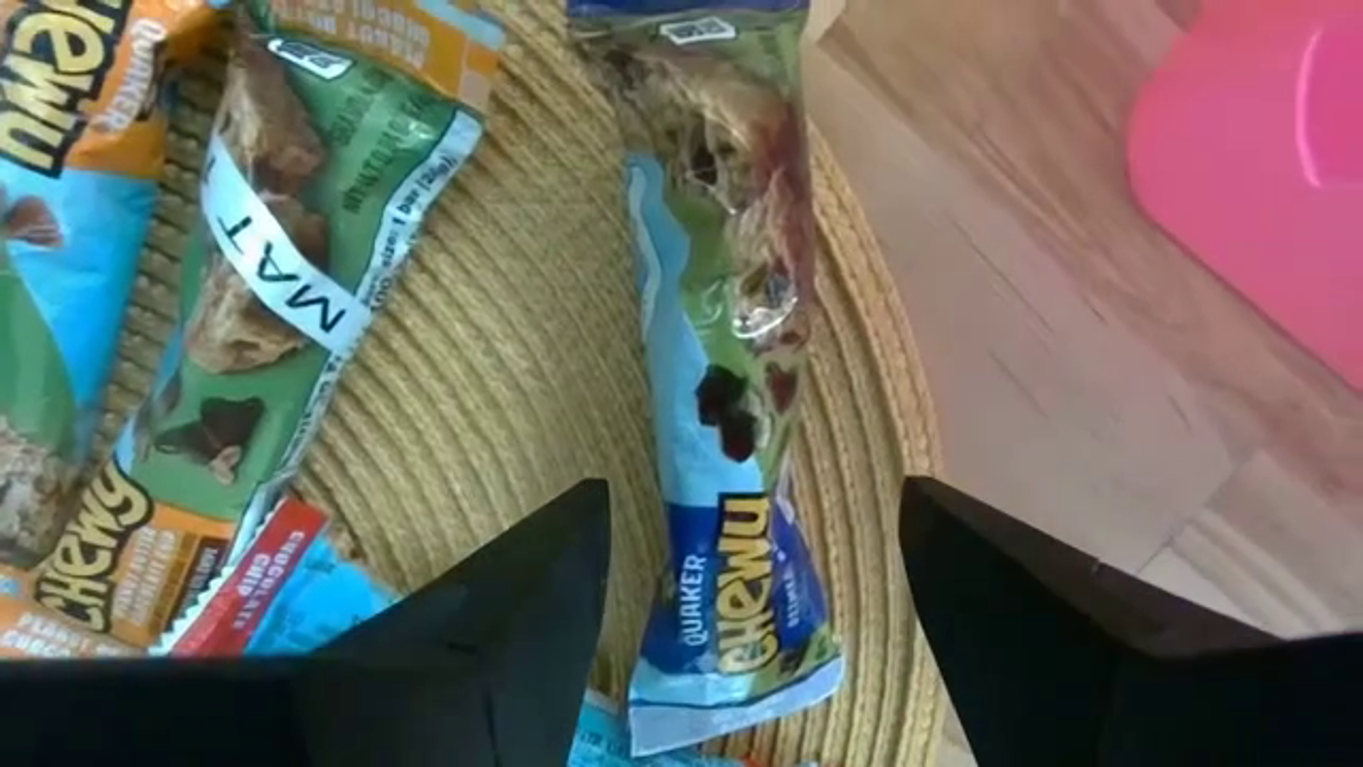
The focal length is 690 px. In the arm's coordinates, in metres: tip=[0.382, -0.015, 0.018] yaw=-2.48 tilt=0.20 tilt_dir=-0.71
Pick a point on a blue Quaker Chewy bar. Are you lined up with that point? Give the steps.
Blue Quaker Chewy bar: pixel (727, 425)
Going straight down, the gripper lands at: (758, 497)
Offset right in the picture ~ -0.005 m
Offset up in the picture ~ 0.011 m
Picture right, in the arm's axes = (cos(yaw), sin(yaw)) = (cos(-2.48), sin(-2.48)) = (-0.789, -0.614)
Picture up, in the arm's axes = (-sin(yaw), cos(yaw)) = (0.614, -0.789)
Move = offset right * picture right + offset up * picture up = -0.005 * (-0.789, -0.614) + 0.011 * (0.614, -0.789) = (0.011, -0.006) m
New position = tip + move = (0.382, -0.015) + (0.011, -0.006) = (0.393, -0.021) m
Distance to move = sqrt(0.011**2 + (-0.006)**2) = 0.013 m
Lined up (within 0.02 m)? 0.013 < 0.02, so yes
